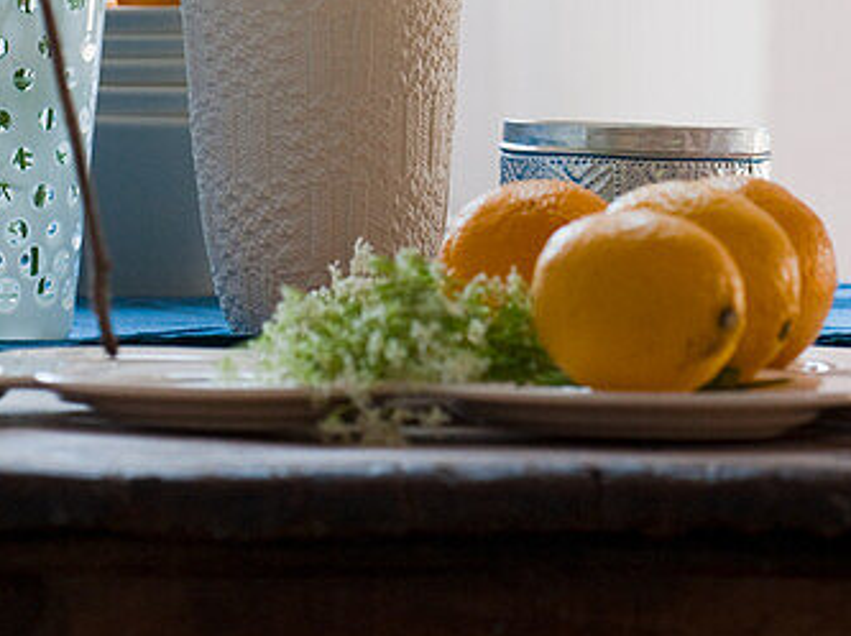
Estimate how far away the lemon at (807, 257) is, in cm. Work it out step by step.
Edges: (753, 177), (790, 362)
Actual size: about 7.2 cm
Apparent size = sqrt((790 - 753)^2 + (362 - 177)^2) = 189 px
Focal length: about 7670 px
Depth = focal length * actual size / apparent size = 7670 * 7.2 / 189 = 292.2 cm
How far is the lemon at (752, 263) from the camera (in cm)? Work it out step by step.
Edges: (660, 184), (777, 366)
Actual size: about 8.0 cm
Apparent size = sqrt((777 - 660)^2 + (366 - 184)^2) = 216 px
Depth = focal length * actual size / apparent size = 7670 * 8.0 / 216 = 284.1 cm
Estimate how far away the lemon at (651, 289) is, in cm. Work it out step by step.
Edges: (531, 301), (745, 301)
Actual size: about 7.9 cm
Apparent size = 745 - 531 = 214 px
Depth = focal length * actual size / apparent size = 7670 * 7.9 / 214 = 283.1 cm
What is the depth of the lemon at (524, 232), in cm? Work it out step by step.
Edges: (454, 287), (564, 181)
Actual size: about 5.9 cm
Apparent size = sqrt((564 - 454)^2 + (287 - 181)^2) = 153 px
Depth = focal length * actual size / apparent size = 7670 * 5.9 / 153 = 295.8 cm
